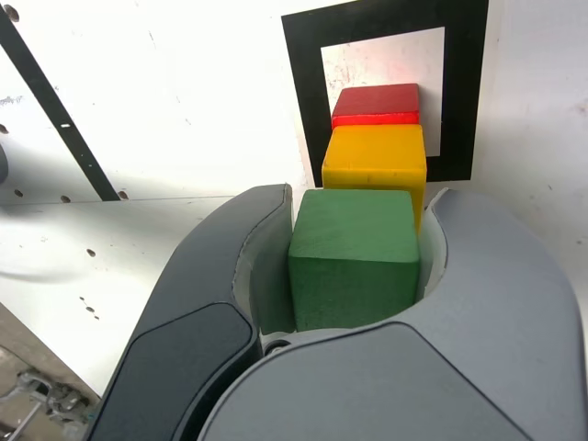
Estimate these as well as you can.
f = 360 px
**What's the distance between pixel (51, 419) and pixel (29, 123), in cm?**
Roughly 369.3 cm.

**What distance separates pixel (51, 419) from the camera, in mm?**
Roughly 2981 mm from the viewpoint.

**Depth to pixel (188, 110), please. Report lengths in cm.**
About 23.3 cm from the camera.

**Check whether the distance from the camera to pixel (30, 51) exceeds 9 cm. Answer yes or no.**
yes

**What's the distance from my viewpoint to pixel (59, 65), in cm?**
Approximately 23.4 cm.

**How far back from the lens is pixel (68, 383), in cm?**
About 289.4 cm.

